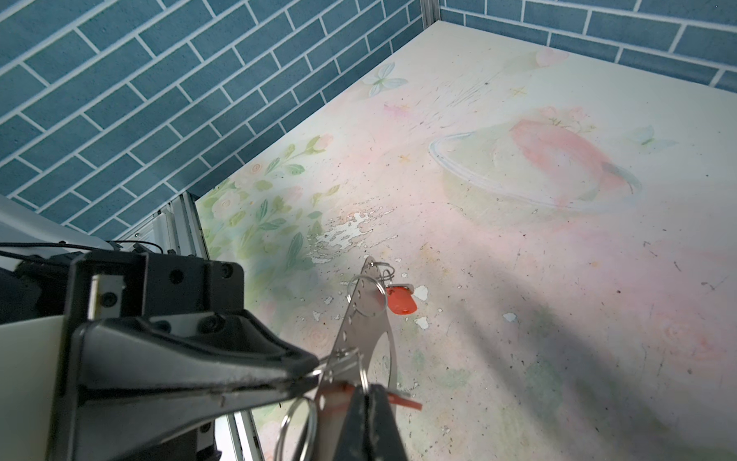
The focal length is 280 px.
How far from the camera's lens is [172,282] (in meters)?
0.13

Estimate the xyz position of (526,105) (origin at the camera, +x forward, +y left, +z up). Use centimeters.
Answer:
(46.0, -25.6, 18.9)

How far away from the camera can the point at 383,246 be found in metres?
0.40

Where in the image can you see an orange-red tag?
(400, 299)

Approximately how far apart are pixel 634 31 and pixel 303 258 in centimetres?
59.7

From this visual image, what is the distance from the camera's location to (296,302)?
393 mm

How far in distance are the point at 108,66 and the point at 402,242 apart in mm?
562

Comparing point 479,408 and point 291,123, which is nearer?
point 479,408

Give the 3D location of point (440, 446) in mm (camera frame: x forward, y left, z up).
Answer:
(260, -69, -194)

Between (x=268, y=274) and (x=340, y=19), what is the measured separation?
54.9cm

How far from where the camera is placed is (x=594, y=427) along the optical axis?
23.6 cm

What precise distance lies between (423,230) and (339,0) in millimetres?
528

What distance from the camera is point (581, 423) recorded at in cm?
24.0

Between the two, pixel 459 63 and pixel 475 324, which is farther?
pixel 459 63

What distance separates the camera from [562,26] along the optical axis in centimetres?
50.9

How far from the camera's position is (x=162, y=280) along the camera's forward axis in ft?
0.41

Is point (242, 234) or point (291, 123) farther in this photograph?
point (291, 123)

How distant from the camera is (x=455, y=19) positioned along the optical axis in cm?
69.7
